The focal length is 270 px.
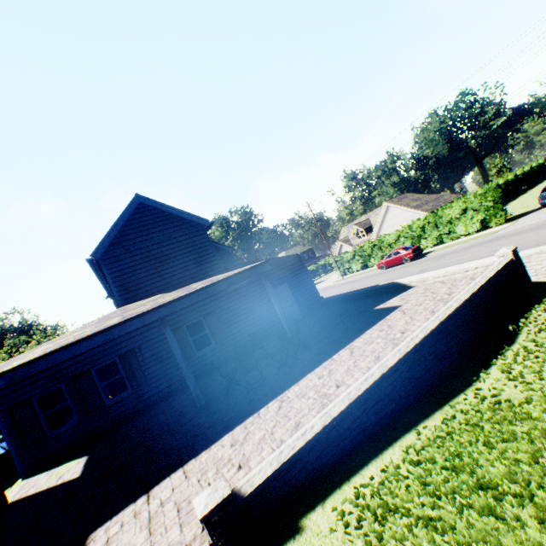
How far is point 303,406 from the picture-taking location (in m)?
5.79

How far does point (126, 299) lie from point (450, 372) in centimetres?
1246

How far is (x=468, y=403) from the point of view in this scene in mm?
4520

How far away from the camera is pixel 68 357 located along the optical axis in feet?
23.3

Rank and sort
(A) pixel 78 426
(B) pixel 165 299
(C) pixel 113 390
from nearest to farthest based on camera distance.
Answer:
(B) pixel 165 299 → (A) pixel 78 426 → (C) pixel 113 390

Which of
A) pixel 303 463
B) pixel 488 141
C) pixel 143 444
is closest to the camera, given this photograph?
pixel 303 463

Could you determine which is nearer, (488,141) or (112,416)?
(112,416)

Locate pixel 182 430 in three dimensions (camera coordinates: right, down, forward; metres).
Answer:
(-2.49, 4.35, 7.54)

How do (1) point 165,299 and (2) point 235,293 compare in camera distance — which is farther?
(2) point 235,293

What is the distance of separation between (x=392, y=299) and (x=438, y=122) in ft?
278

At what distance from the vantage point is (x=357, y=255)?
37.7 meters

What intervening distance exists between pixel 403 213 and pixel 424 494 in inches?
1700

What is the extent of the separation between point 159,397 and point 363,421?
10.4 m

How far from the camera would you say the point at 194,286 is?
399 inches

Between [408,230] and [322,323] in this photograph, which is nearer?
[322,323]

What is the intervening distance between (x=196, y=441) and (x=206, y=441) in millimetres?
415

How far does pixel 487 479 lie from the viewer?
2.97m

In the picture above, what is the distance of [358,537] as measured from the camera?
2.99 metres

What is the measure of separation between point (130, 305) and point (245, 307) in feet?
18.5

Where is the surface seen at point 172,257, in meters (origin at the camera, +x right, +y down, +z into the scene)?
(-5.06, -0.80, 13.79)

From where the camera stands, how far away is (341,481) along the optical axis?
3910 mm

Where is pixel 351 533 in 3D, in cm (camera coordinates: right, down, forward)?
(87, 290, 304)

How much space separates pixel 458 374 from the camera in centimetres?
576
